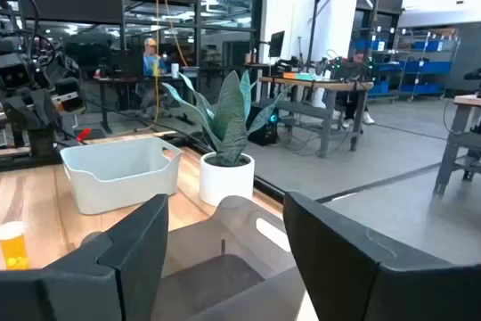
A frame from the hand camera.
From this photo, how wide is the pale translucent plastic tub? I'd say 18.0 centimetres.
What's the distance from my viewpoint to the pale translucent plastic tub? The pale translucent plastic tub sits about 60.6 centimetres away.
